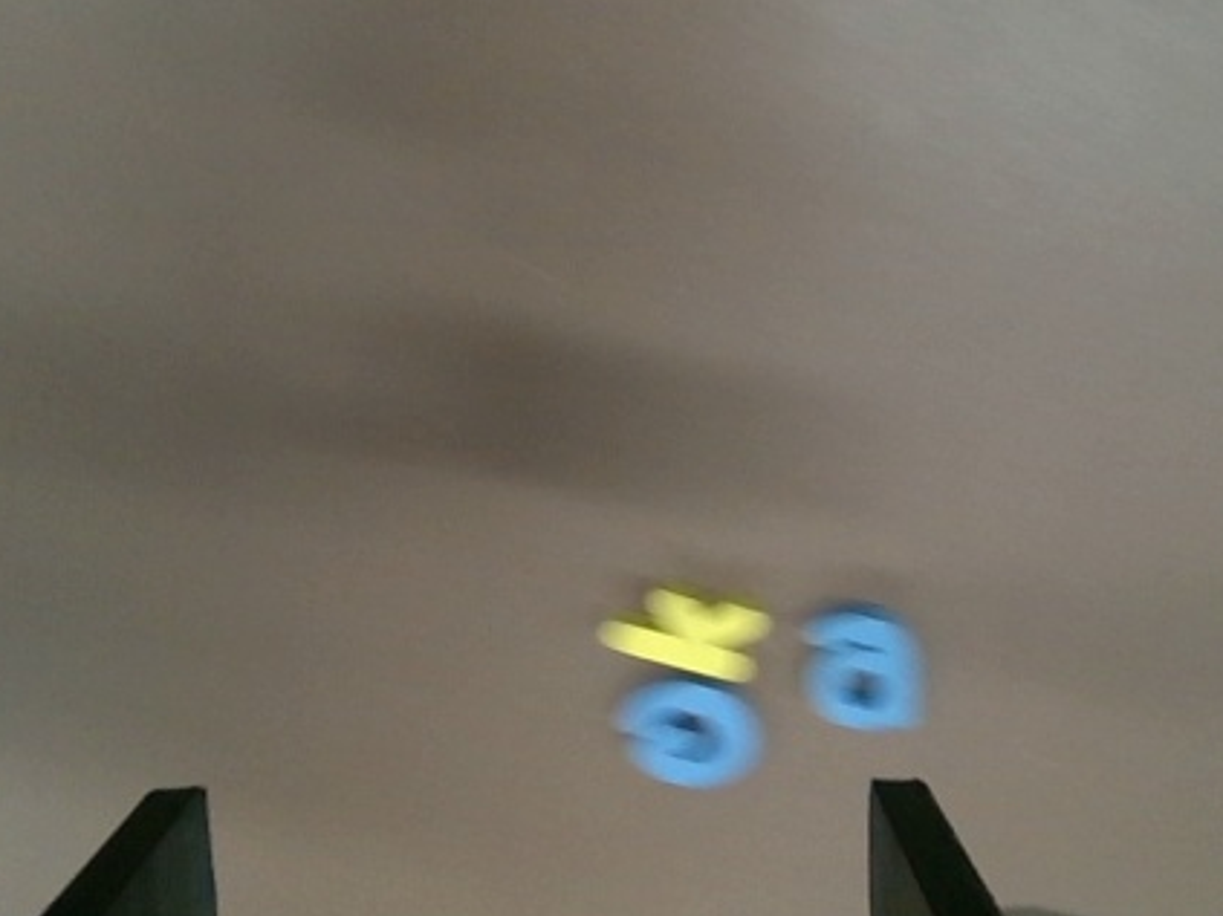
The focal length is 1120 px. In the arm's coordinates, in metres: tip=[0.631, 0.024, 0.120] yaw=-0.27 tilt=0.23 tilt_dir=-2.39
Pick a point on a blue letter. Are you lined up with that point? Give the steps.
Blue letter: at (695, 732)
Going straight down, the gripper lands at: (624, 486)
Gap right in the picture ≈ 0.019 m
Gap up in the picture ≈ -0.068 m
Picture right, in the arm's axes = (cos(yaw), sin(yaw)) = (cos(-0.27), sin(-0.27)) = (0.964, -0.267)
Picture up, in the arm's axes = (-sin(yaw), cos(yaw)) = (0.267, 0.964)
Move = gap right × picture right + gap up × picture up = 0.019 × (0.964, -0.267) + (-0.068) × (0.267, 0.964) = (0.000, -0.071) m
Goal = tip + move = (0.631, 0.024) + (0.000, -0.071) = (0.631, -0.047) m
Distance to move = √(0.000² + (-0.071)²) = 0.071 m
Lined up (within 0.02 m)? 0.071 ≥ 0.02, so no
